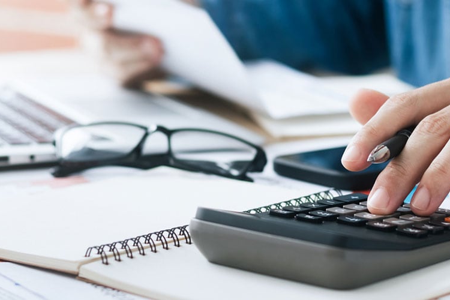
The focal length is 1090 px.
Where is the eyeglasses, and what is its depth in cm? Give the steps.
Pixel: (164, 154)
Opposite edges: (54, 142), (264, 155)
Apparent size = sqrt((264 - 54)**2 + (155 - 142)**2) = 210 px
True size ~ 15.3 cm
Distance from the camera = focal length * true size / apparent size = 1090 * 15.3 / 210 = 79.4 cm
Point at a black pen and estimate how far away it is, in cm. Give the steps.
Pixel: (390, 147)
Opposite edges: (369, 162), (414, 127)
Apparent size = sqrt((414 - 369)**2 + (162 - 127)**2) = 57 px
True size ~ 3.3 cm
Distance from the camera = focal length * true size / apparent size = 1090 * 3.3 / 57 = 63.1 cm
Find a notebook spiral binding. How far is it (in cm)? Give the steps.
Pixel: (182, 233)
Opposite edges: (86, 256), (339, 191)
Apparent size = sqrt((339 - 86)**2 + (256 - 191)**2) = 261 px
True size ~ 13.9 cm
Distance from the camera = focal length * true size / apparent size = 1090 * 13.9 / 261 = 58.0 cm
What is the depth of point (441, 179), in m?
0.600
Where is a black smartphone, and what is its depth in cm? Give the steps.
Pixel: (326, 169)
Opposite edges: (274, 162), (375, 176)
Apparent size = sqrt((375 - 274)**2 + (176 - 162)**2) = 102 px
True size ~ 7.1 cm
Distance from the camera = focal length * true size / apparent size = 1090 * 7.1 / 102 = 75.9 cm
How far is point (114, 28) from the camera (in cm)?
113.4
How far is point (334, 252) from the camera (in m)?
0.512
